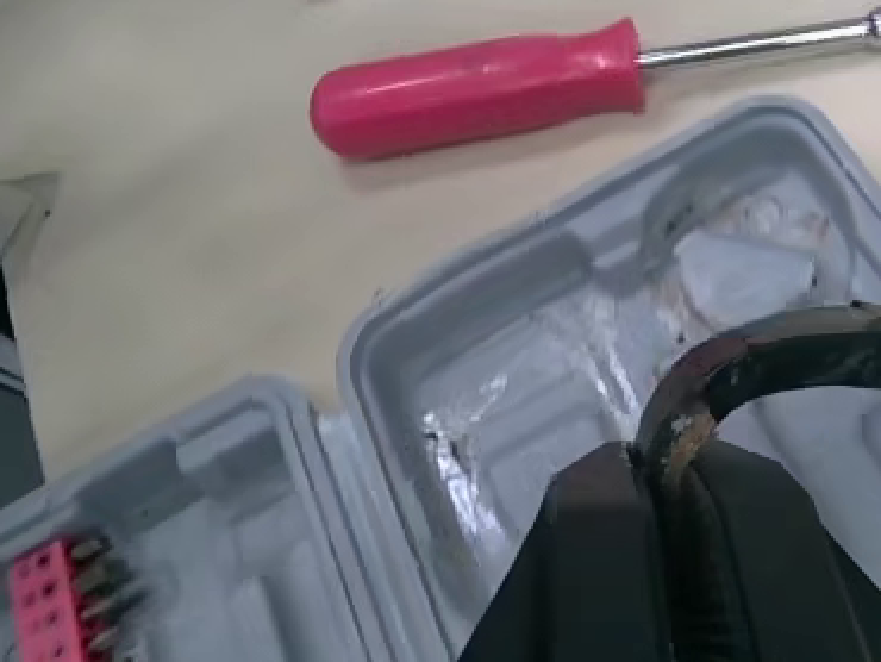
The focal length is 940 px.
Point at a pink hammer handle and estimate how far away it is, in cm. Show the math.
Location: (384, 108)
Edge pixels: (311, 122), (637, 62)
Size in the image = √((637 - 311)² + (122 - 62)²) = 331 px
Physical size ≈ 8.8 cm
Distance from the camera = focal length · physical size / size in the image = 940 · 8.8 / 331 = 25.0 cm
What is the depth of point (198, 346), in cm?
25.7
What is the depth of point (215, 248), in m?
0.27
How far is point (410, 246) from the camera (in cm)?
24.9
